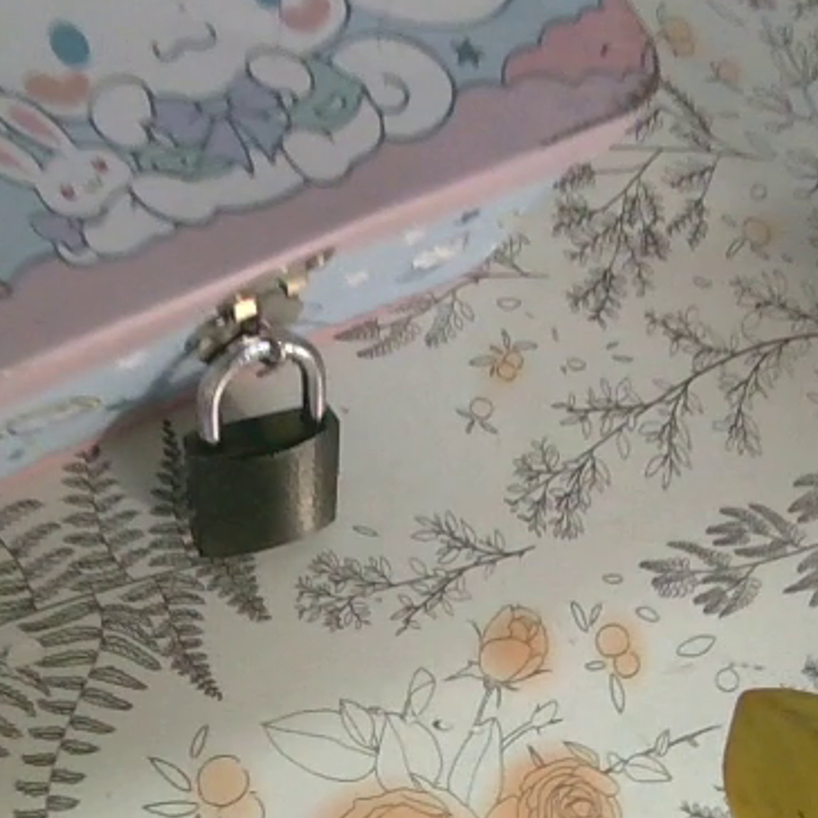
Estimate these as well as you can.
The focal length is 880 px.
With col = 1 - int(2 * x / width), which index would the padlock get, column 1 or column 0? column 1
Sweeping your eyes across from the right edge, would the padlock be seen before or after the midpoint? after
